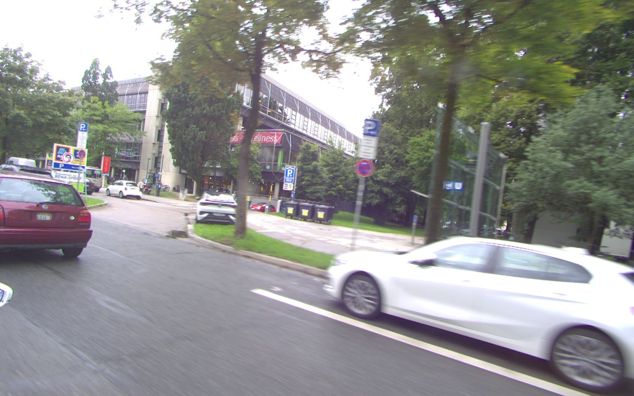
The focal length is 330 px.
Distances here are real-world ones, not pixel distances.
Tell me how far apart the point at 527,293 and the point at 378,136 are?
5.06 meters

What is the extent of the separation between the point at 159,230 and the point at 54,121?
1441cm

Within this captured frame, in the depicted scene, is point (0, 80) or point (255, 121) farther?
point (0, 80)

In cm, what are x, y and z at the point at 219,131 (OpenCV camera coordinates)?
(-1092, -805, 3608)

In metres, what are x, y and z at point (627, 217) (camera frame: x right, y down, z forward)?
(12.45, 0.42, 13.12)

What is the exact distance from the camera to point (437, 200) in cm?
722

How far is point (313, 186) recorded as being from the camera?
101 ft

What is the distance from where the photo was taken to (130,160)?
57.1m

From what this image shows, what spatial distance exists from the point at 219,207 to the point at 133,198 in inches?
817

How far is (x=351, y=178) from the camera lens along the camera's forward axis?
114ft

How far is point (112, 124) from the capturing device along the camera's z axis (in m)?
48.4

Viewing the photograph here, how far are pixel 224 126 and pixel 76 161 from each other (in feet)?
60.5

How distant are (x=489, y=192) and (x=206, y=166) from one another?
29.6 meters

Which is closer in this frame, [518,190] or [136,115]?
[518,190]

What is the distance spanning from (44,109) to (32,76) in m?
1.95

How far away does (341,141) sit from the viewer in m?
35.8

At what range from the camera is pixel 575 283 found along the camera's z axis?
12.6 ft

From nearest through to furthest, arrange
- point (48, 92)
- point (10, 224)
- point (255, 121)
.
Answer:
point (10, 224) → point (255, 121) → point (48, 92)

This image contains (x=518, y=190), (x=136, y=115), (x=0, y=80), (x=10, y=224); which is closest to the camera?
(x=10, y=224)

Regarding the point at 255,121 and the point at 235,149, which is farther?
the point at 235,149

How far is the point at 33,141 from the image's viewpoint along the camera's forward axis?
20.1m

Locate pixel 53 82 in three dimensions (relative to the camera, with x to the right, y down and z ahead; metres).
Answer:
(-18.57, -8.36, 22.83)

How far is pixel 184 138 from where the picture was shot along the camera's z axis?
33406 millimetres
